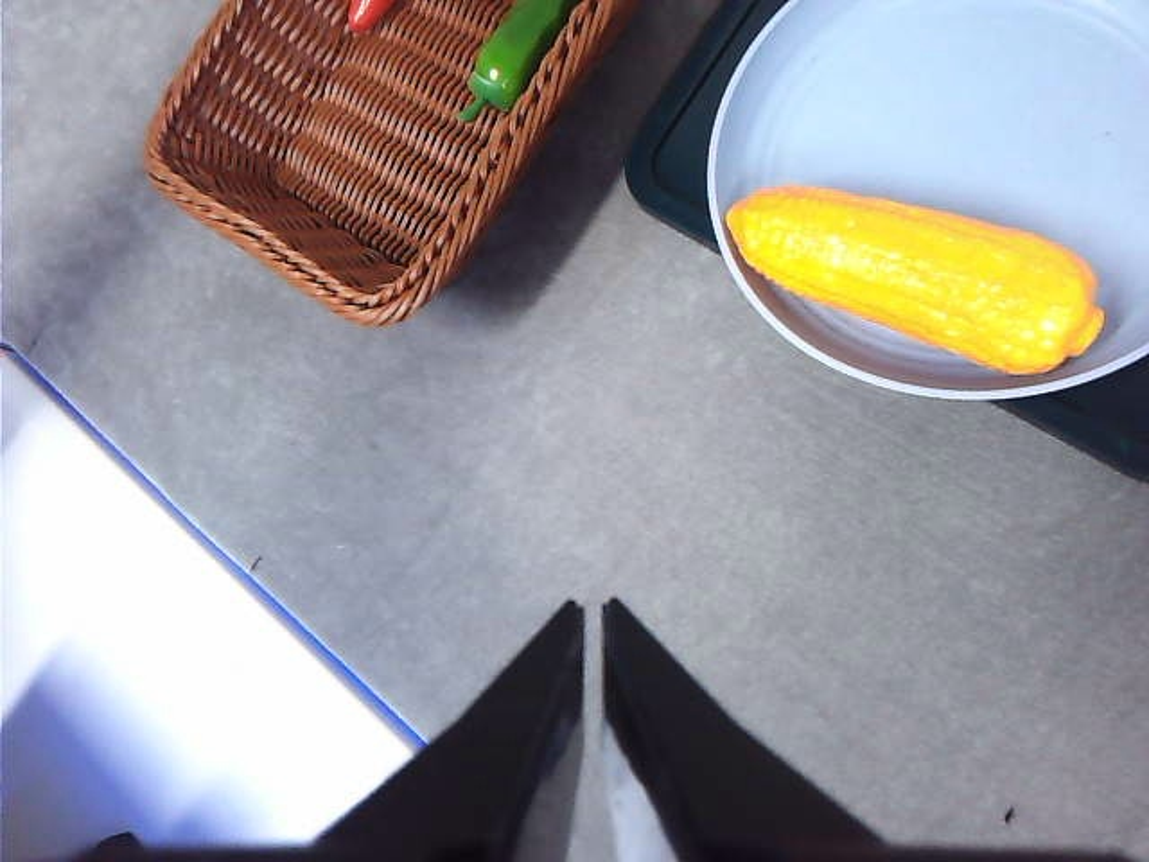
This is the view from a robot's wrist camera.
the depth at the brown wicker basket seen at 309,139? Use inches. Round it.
17 in
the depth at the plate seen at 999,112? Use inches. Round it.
13 in
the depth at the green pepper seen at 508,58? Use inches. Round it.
14 in
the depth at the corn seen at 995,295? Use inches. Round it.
11 in
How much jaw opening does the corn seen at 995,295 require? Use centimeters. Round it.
4 cm
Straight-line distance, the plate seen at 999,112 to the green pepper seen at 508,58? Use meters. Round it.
0.21 m
